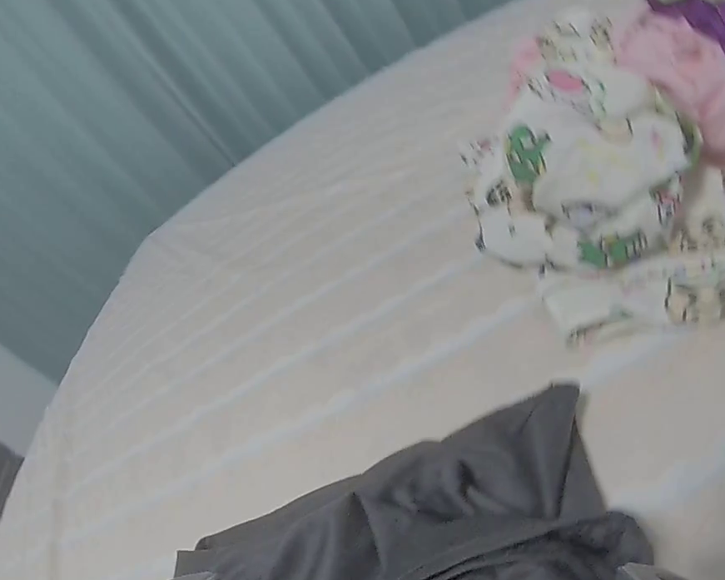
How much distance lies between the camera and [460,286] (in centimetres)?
32.8

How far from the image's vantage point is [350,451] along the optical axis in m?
0.273

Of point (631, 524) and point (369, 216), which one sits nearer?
point (631, 524)

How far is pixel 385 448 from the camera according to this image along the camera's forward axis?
10.14 inches

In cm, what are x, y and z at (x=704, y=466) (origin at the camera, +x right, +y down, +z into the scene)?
(15.2, 7.4, 14.6)

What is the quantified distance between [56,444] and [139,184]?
1263 millimetres

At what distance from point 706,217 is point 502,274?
0.492 feet

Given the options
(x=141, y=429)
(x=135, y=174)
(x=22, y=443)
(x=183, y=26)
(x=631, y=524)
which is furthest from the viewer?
(x=22, y=443)

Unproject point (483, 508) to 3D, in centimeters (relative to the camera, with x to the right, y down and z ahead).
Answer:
(5.4, 9.9, 17.5)

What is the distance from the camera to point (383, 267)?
40.8 cm

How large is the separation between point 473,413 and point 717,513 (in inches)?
5.51

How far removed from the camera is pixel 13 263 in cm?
176.4

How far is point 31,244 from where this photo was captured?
5.668 feet

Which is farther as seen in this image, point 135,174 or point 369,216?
point 135,174

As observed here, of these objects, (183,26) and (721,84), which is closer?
(721,84)

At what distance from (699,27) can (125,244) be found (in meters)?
1.989

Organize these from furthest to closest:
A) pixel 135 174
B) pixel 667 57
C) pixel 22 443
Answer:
pixel 22 443 > pixel 135 174 > pixel 667 57

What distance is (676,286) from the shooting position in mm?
215

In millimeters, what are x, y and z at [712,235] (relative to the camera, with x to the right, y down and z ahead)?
(220, -43, 226)

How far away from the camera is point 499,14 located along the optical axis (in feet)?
3.329

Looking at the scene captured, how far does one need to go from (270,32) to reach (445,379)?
150.3 centimetres

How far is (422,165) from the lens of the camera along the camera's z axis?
20.87 inches

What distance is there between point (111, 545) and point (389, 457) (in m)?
0.331
